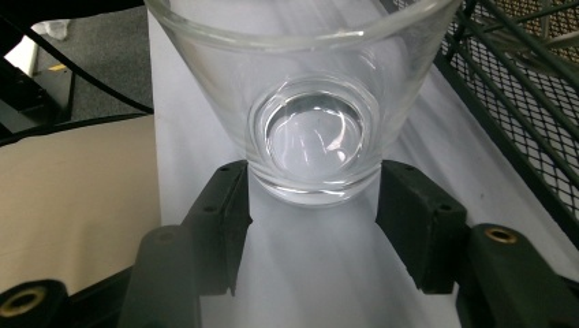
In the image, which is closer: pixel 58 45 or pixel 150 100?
pixel 150 100

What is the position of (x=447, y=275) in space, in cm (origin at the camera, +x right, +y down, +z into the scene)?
(3.7, 2.6, 7.0)

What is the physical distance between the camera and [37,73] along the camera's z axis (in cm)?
125.7

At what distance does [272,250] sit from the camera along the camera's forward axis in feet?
0.383

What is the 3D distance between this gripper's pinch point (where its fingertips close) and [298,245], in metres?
0.026

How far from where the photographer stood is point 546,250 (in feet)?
0.346

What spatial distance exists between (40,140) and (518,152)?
1.073ft

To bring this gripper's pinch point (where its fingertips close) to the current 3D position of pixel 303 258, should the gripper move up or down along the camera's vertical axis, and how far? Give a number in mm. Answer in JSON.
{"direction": "down", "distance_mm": 30}

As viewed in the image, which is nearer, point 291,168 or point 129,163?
point 291,168

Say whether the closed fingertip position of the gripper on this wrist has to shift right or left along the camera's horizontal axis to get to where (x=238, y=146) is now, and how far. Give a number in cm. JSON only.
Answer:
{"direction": "left", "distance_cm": 3.0}

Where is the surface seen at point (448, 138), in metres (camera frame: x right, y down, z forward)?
(0.071, -0.011, 0.132)

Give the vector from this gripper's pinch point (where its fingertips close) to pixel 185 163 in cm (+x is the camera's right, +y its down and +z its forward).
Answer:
(-5.8, -0.7, 2.9)

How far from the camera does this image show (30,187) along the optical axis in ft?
0.723

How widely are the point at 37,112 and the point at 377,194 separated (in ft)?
4.748

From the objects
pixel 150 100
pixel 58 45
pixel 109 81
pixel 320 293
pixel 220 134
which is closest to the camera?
pixel 320 293

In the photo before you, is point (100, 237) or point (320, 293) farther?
point (100, 237)

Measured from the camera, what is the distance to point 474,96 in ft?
0.340

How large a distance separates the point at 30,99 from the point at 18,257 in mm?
1249

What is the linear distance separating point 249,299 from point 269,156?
53 mm

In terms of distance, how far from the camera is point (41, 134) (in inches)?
10.49

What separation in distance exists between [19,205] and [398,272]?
0.259 meters

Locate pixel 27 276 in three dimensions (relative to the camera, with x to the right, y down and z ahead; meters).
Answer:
(-0.182, 0.079, 0.206)

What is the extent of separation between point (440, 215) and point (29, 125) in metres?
1.453

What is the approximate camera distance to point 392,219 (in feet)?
0.281

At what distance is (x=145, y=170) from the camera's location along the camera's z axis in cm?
23.8

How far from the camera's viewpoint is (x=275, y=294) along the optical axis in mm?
109

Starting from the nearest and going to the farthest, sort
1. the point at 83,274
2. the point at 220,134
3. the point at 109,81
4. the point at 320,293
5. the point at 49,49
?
the point at 320,293, the point at 220,134, the point at 83,274, the point at 49,49, the point at 109,81
